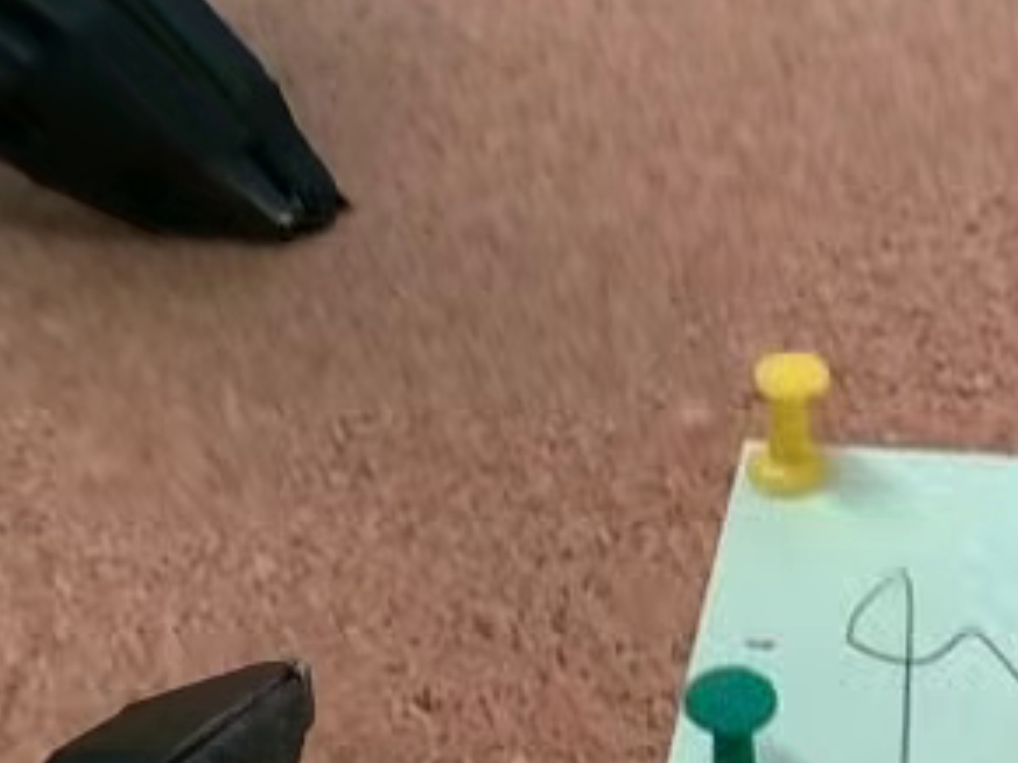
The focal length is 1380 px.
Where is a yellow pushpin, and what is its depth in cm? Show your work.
Pixel: (792, 383)
Opposite edges: (786, 495), (791, 355)
Apparent span = √((791 - 786)² + (495 - 355)²) = 140 px
Actual span ≈ 1.4 cm
Distance from the camera = focal length × actual span / apparent span = 1380 × 1.4 / 140 = 13.8 cm
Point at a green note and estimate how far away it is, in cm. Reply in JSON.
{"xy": [953, 621], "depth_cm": 12.0}
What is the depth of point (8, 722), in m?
0.124
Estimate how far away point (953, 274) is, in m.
0.153
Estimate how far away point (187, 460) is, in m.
0.147
